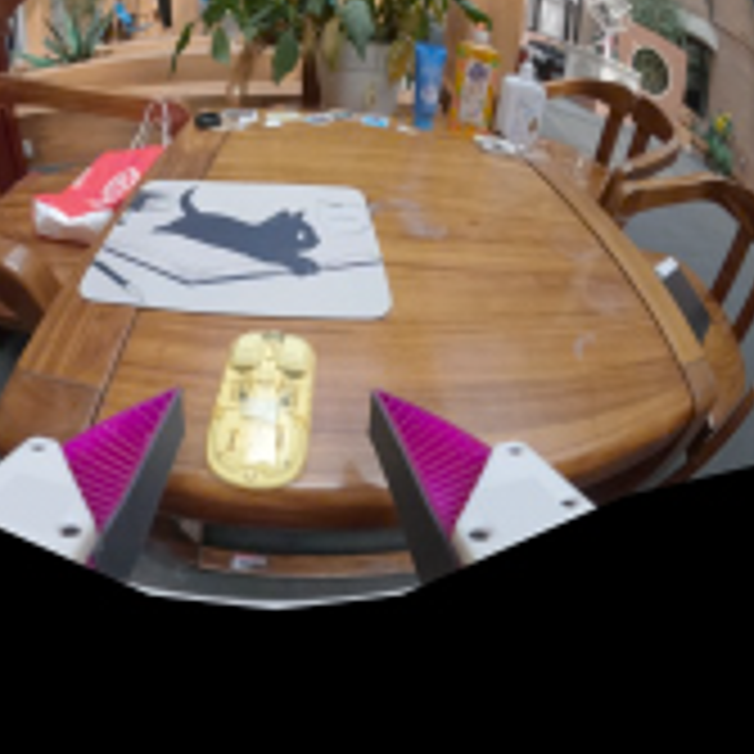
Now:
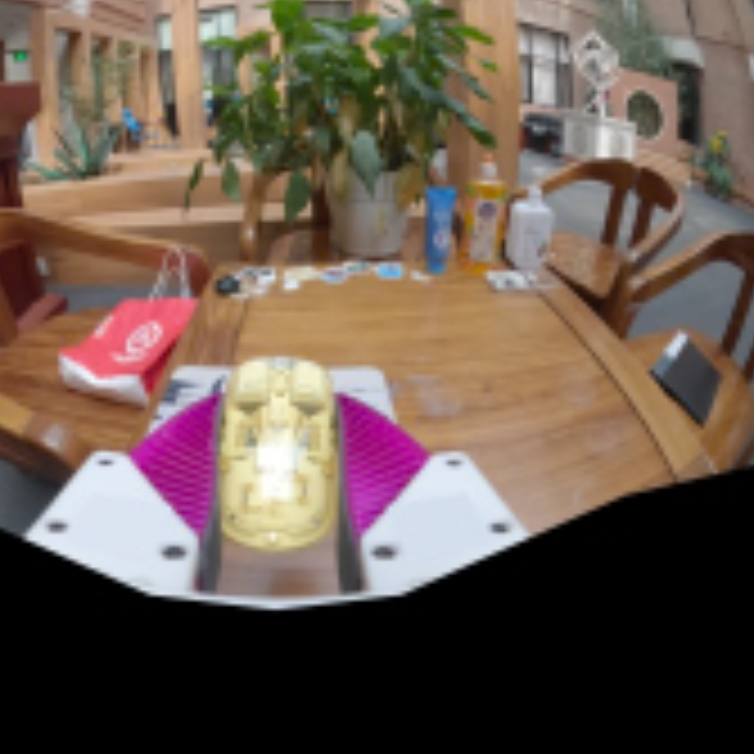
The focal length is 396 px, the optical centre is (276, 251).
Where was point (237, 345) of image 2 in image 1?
[212, 164]
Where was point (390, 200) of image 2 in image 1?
[381, 71]
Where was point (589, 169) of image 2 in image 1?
[586, 86]
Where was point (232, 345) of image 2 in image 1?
[207, 164]
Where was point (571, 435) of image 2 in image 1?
[565, 284]
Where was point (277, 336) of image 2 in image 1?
[254, 159]
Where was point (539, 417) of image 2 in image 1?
[530, 258]
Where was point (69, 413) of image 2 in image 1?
[40, 259]
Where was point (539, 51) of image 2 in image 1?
out of view
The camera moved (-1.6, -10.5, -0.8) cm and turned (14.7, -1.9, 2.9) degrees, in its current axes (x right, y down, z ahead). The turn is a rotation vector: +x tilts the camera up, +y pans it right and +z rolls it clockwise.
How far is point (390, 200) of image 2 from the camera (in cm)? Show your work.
Same point in image 1: (381, 71)
Lens distortion: too large to triangulate
Estimated depth ~ 107.3 cm
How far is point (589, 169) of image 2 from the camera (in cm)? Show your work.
Same point in image 1: (586, 86)
Lens distortion: too large to triangulate
Estimated depth ~ 125.8 cm
